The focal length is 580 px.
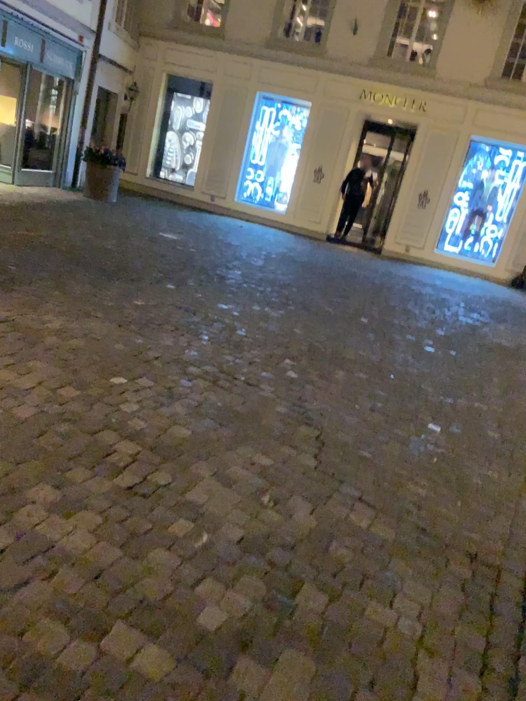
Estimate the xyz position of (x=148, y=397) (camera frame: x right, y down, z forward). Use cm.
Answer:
(-59, 28, 301)

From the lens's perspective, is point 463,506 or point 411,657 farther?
point 463,506

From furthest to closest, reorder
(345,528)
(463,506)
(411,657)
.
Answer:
(463,506), (345,528), (411,657)

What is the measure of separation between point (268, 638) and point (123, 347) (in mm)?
2278

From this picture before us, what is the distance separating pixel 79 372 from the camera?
3096 mm

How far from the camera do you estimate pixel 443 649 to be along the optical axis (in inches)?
71.5

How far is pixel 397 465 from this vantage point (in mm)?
2947

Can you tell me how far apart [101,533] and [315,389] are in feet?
6.70

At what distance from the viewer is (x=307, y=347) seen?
14.8 feet

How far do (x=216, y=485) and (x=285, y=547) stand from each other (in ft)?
1.38

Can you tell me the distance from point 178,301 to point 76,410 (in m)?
2.35

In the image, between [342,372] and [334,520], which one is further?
[342,372]

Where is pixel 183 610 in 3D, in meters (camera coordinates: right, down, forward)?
(-0.23, 0.77, 1.68)

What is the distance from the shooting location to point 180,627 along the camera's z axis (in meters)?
1.62

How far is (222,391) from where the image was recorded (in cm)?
330

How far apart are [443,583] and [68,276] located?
398cm

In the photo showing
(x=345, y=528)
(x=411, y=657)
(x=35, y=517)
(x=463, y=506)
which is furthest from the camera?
(x=463, y=506)

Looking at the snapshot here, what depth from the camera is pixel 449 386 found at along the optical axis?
466 cm

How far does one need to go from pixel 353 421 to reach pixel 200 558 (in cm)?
169

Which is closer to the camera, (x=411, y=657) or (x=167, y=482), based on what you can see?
(x=411, y=657)

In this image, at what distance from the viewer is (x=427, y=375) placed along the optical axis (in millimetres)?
4660

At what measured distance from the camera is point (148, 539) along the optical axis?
195 centimetres

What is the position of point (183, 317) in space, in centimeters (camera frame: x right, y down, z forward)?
(-61, -20, 450)
